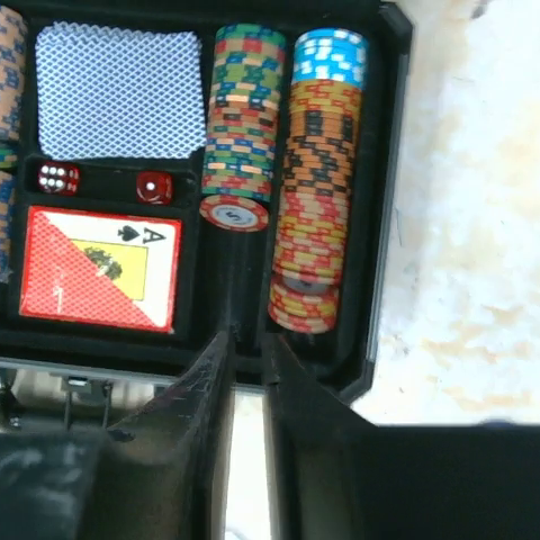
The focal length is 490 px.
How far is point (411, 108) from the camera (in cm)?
30.1
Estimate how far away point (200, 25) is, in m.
0.266
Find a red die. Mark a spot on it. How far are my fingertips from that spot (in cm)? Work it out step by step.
Where the fingertips would meet: pixel (249, 340), depth ≈ 14.9 cm
Red die: pixel (57, 177), depth ≈ 28.4 cm
Ahead = object depth - fingertip depth = 28.4 - 14.9 = 13.5 cm
Right of the fingertips ≈ -11.6 cm
Down from the fingertips ≈ -7.7 cm
Distance = √(ahead² + right² + down²) = √(13.5² + (-11.6)² + (-7.7)²) = 19.4 cm
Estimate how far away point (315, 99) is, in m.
0.258
